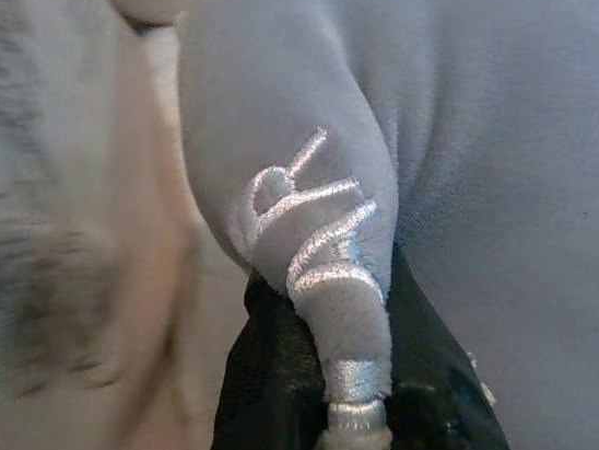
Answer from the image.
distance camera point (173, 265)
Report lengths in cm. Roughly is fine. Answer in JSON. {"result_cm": 37}
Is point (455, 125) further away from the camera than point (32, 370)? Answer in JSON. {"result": false}
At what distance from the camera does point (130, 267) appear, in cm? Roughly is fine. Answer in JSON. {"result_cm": 33}
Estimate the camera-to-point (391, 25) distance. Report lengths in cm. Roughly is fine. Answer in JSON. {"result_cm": 12}
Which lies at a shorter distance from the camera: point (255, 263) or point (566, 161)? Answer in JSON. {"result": "point (255, 263)"}
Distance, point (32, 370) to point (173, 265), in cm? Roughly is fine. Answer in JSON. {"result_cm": 20}
